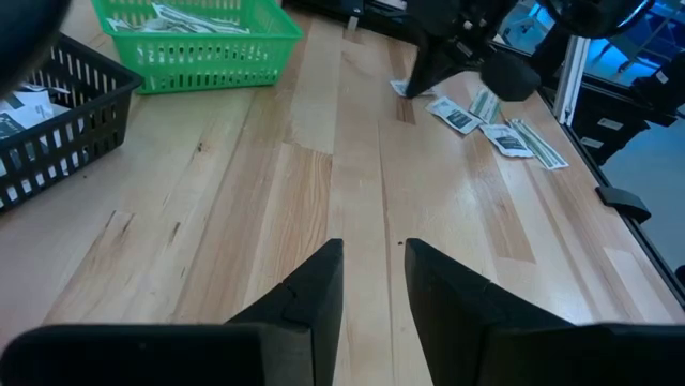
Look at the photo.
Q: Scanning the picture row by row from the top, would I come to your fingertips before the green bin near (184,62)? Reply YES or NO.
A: NO
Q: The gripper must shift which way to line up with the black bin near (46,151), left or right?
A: left
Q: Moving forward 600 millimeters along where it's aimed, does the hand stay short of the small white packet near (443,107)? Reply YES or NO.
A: NO
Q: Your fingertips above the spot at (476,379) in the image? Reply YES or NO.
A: YES
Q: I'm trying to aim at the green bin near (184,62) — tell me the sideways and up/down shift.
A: left 139 millimeters; up 62 millimeters
